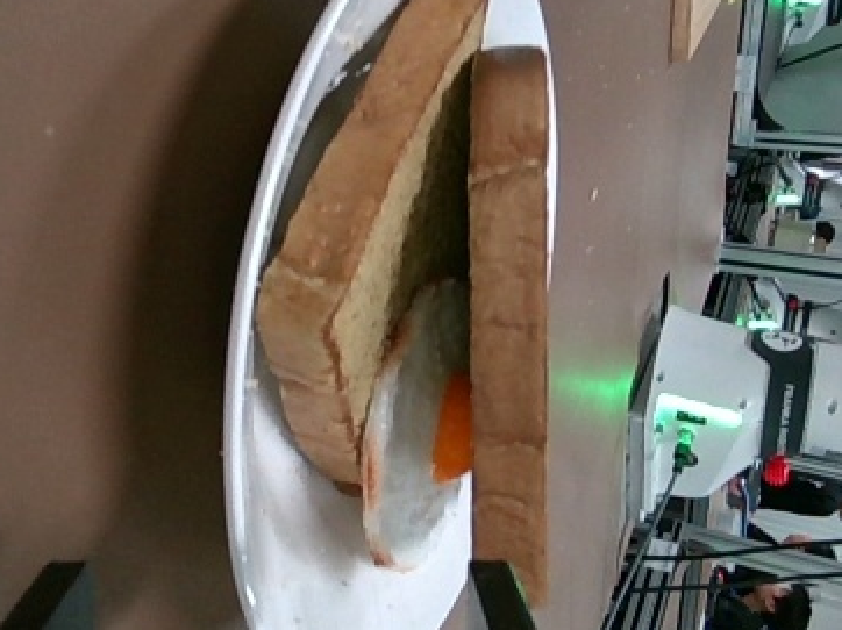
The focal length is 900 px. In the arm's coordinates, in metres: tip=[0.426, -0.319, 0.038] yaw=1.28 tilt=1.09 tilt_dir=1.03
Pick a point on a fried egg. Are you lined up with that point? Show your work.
Fried egg: pixel (417, 435)
Where the gripper would land if it went straight down: (228, 582)
Offset right in the picture: about 0.089 m
Offset up in the picture: about -0.013 m, after correcting for the viewing angle (in raw pixels, the point is above the landing spot)
Picture right, in the arm's axes = (cos(yaw), sin(yaw)) = (cos(1.28), sin(1.28)) = (0.287, 0.958)
Picture up, in the arm's axes = (-sin(yaw), cos(yaw)) = (-0.958, 0.287)
Move = offset right * picture right + offset up * picture up = 0.089 * (0.287, 0.958) + (-0.013) * (-0.958, 0.287) = (0.038, 0.082) m
Target = tip + move = (0.426, -0.319) + (0.038, 0.082) = (0.464, -0.237) m
Distance to move = sqrt(0.038^2 + 0.082^2) = 0.090 m
Lined up (within 0.02 m)? 0.090 >= 0.02, so no
